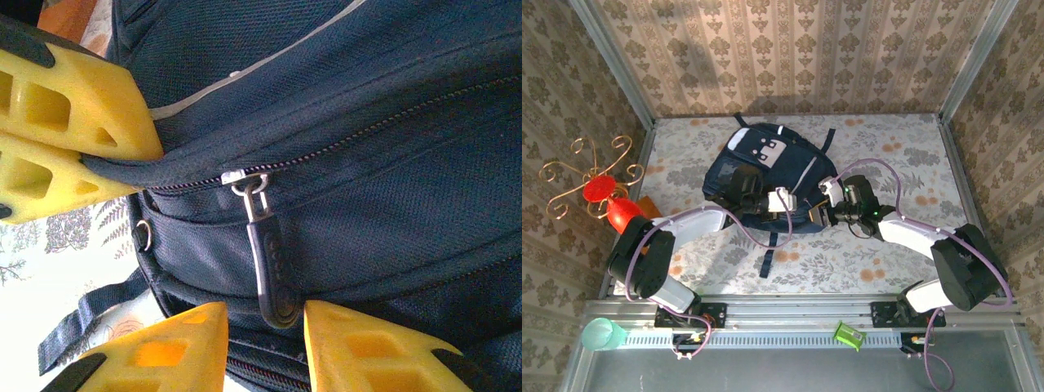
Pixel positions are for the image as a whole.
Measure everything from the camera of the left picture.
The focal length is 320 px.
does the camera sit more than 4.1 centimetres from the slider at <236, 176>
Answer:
Yes
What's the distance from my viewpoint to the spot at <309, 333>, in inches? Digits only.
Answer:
3.1
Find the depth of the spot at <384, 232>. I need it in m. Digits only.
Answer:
0.083
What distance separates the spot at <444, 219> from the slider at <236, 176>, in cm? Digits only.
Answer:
5.3
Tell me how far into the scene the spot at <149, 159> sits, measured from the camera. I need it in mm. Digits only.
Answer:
98
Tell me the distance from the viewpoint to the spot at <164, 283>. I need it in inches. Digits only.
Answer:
4.5
